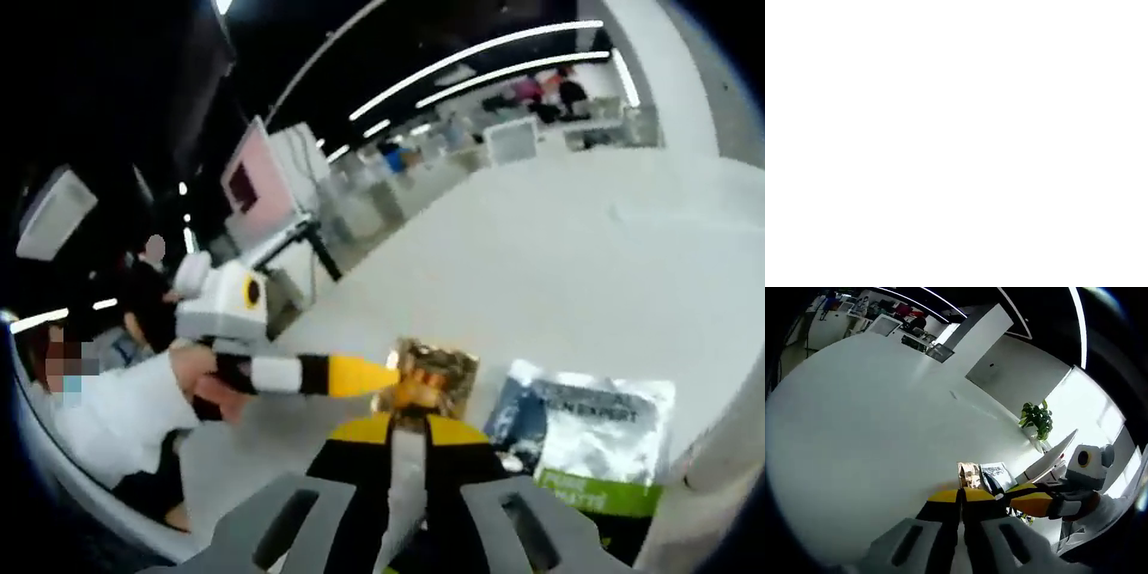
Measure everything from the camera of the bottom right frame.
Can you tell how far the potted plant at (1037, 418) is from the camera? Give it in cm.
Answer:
90.9
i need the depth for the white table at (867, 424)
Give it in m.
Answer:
0.120
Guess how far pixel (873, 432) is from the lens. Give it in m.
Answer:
0.120
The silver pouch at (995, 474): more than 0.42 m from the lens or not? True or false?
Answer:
False
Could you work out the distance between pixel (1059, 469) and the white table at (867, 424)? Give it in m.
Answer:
0.333
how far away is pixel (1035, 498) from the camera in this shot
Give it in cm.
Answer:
9.8
